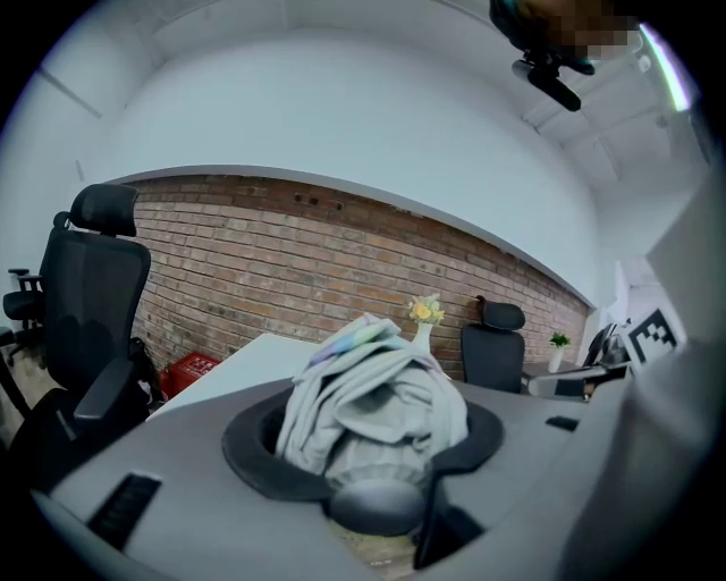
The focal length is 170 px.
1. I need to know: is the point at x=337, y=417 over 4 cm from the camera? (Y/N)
Y
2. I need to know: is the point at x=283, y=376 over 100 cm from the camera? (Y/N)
N
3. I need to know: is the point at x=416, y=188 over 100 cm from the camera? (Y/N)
N
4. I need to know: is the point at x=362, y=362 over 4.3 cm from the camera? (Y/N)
Y
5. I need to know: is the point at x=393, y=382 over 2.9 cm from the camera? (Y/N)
Y
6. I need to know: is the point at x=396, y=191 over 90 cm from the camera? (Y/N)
N
